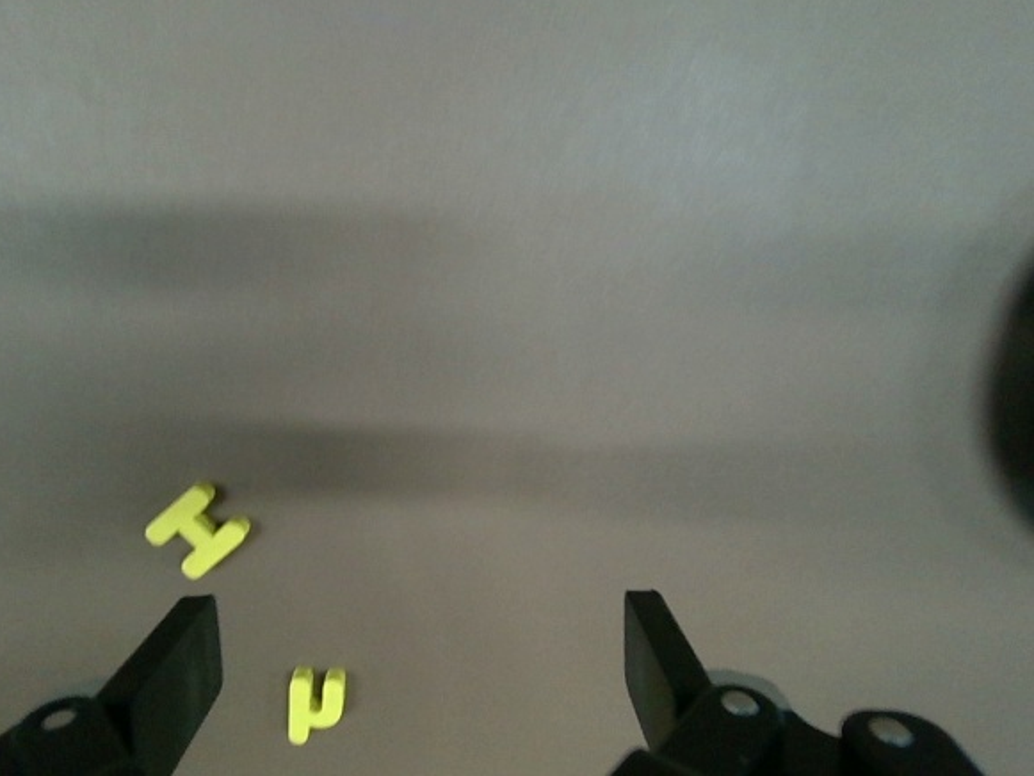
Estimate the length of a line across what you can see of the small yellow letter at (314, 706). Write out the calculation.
True size ~ 2.3 cm
Opposite edges: (289, 706), (342, 706)
Apparent size = 342 - 289 = 53 px
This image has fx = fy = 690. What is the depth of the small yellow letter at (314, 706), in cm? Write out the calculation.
Distance from the camera = focal length * true size / apparent size = 690 * 2.3 / 53 = 29.9 cm
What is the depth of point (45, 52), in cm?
24.2
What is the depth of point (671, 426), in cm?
28.2
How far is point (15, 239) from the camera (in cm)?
25.6
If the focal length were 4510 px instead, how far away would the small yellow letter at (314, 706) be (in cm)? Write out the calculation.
Distance from the camera = focal length * true size / apparent size = 4510 * 2.3 / 53 = 195.7 cm
